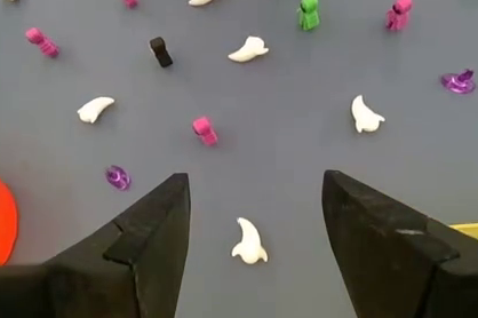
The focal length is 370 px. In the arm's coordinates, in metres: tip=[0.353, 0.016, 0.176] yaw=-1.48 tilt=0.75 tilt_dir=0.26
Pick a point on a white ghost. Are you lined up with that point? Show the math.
White ghost: at (249, 241)
Going straight down, the gripper lands at: (272, 247)
Gap right in the image ≈ -0.015 m
Gap up in the image ≈ 0.002 m
Image right, in the arm's axes = (cos(yaw), sin(yaw)) = (cos(-1.48), sin(-1.48)) = (0.091, -0.996)
Image up, in the arm's axes = (-sin(yaw), cos(yaw)) = (0.996, 0.091)
Move = gap right · image right + gap up · image up = -0.015 · (0.091, -0.996) + 0.002 · (0.996, 0.091) = (0.001, 0.015) m
Target = tip + move = (0.353, 0.016) + (0.001, 0.015) = (0.354, 0.031) m
Length of the move = √(0.001² + 0.015²) = 0.015 m
Lined up (within 0.02 m)? 0.015 < 0.02, so yes
